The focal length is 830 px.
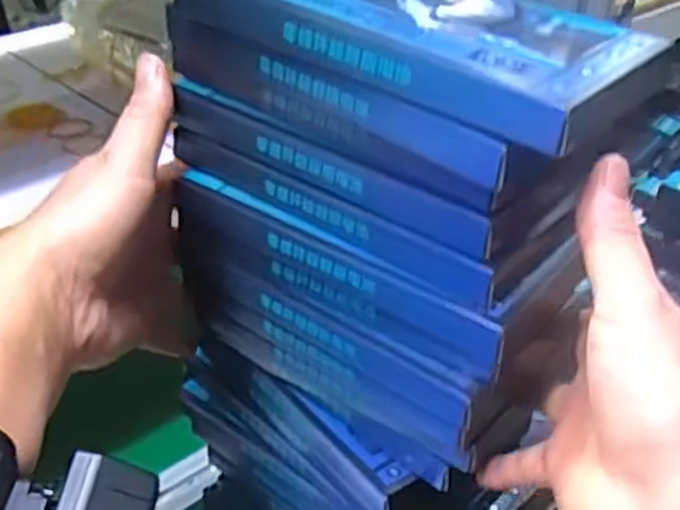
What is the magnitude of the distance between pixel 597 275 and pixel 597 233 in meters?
0.015

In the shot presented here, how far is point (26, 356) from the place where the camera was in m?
0.296

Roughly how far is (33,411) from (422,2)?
206 mm

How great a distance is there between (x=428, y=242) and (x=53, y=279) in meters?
0.140

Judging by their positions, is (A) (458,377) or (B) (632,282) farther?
(A) (458,377)

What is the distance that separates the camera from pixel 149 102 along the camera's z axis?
35.8 centimetres

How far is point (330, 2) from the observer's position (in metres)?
0.305

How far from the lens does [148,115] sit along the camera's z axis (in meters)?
0.354

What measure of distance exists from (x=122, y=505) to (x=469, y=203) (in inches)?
6.22

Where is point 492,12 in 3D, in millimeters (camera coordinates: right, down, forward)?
(58, -91, 316)

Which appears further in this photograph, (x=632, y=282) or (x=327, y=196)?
(x=327, y=196)

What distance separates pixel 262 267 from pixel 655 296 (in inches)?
6.86

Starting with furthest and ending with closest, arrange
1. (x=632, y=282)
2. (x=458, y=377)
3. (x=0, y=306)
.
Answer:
(x=458, y=377) → (x=0, y=306) → (x=632, y=282)

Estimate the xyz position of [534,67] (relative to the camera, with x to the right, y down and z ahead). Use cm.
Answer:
(6.4, -6.1, 27.2)

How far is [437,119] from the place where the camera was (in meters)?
0.278

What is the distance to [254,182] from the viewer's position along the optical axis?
1.174 feet

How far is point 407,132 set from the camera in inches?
11.34

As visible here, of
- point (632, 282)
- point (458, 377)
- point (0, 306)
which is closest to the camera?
point (632, 282)

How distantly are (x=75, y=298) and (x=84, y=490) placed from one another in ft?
0.260

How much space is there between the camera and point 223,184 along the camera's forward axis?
0.371 meters

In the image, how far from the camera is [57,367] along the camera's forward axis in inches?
12.27

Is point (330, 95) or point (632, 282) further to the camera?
point (330, 95)

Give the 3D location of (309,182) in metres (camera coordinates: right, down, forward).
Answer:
(-0.012, -0.029, 0.339)
